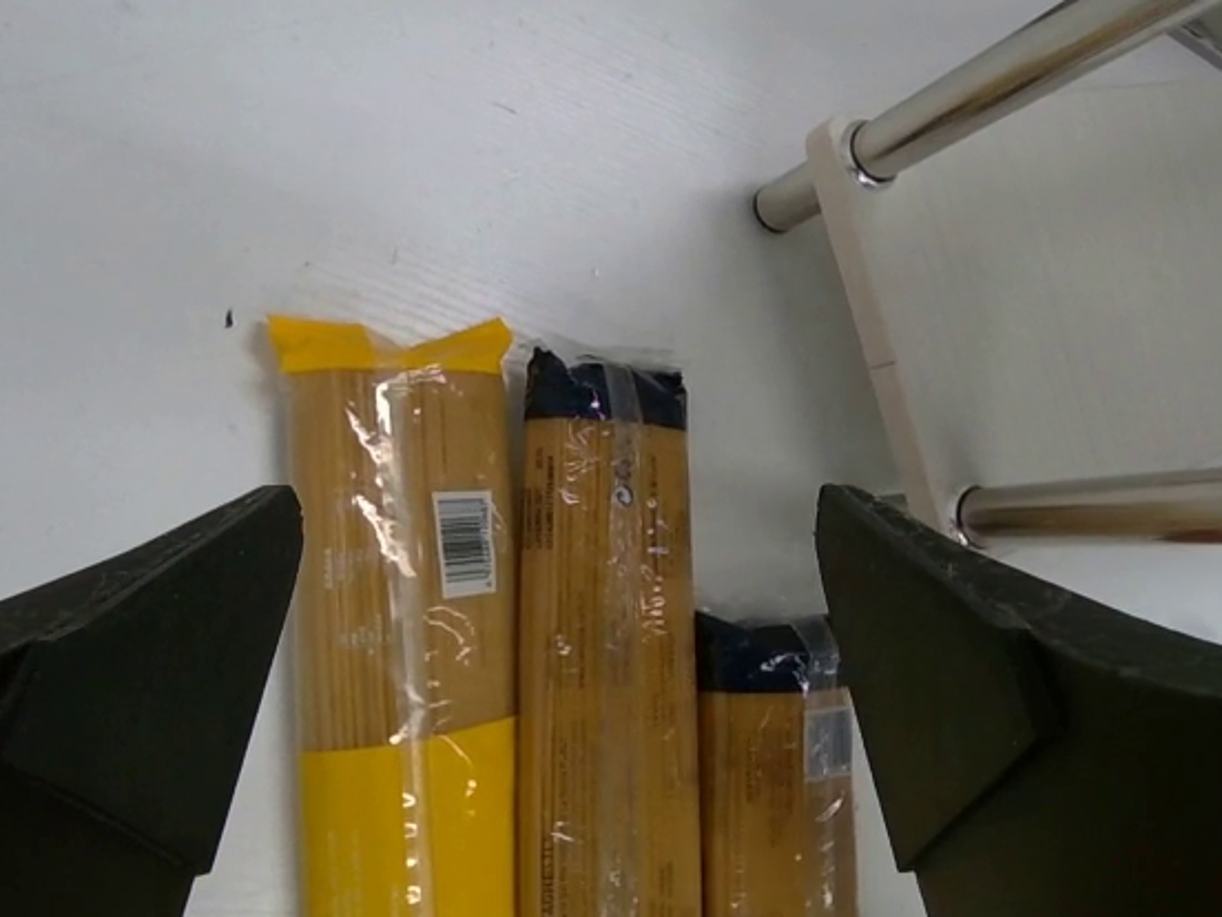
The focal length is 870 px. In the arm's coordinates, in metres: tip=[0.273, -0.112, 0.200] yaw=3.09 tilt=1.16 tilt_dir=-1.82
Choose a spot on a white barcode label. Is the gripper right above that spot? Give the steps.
White barcode label: at (463, 512)
Going straight down, the gripper lands at: (371, 558)
Error right in the picture: about 0.033 m
Error up in the picture: about 0.017 m
Picture right, in the arm's axes = (cos(yaw), sin(yaw)) = (cos(3.09), sin(3.09)) = (-0.999, 0.052)
Picture up, in the arm's axes = (-sin(yaw), cos(yaw)) = (-0.052, -0.999)
Move = error right * picture right + error up * picture up = 0.033 * (-0.999, 0.052) + 0.017 * (-0.052, -0.999) = (-0.034, -0.015) m
Goal = tip + move = (0.273, -0.112) + (-0.034, -0.015) = (0.239, -0.127) m
Length of the move = sqrt((-0.034)^2 + (-0.015)^2) = 0.037 m
Lined up (within 0.02 m)? 0.037 >= 0.02, so no
